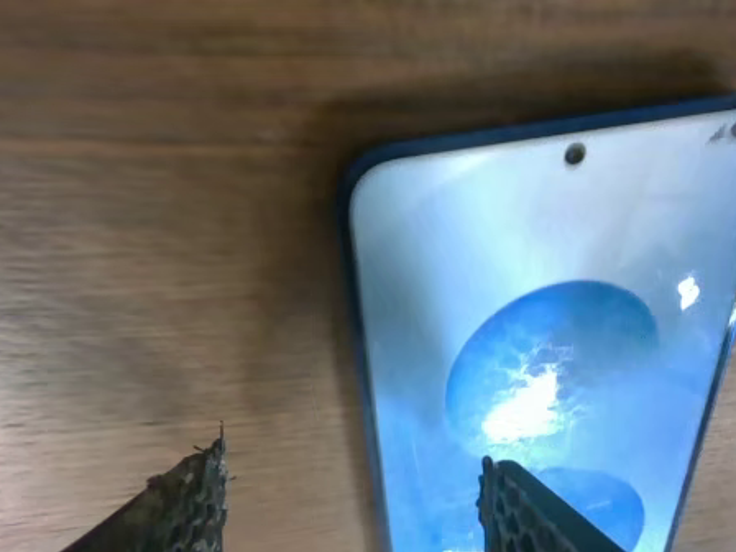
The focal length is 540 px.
### What forward advance puts the fingertips level with the phone at (554, 239)? Measure in mm.
Around 12 millimeters.

### Before grasping, in my camera's picture, do I need to go up or down to point straight at the phone at (554, 239)?
Up.

### What is the lateral distance, with direction, from the gripper tips to the phone at (554, 239)? Measure in mm.
Right: 32 millimeters.

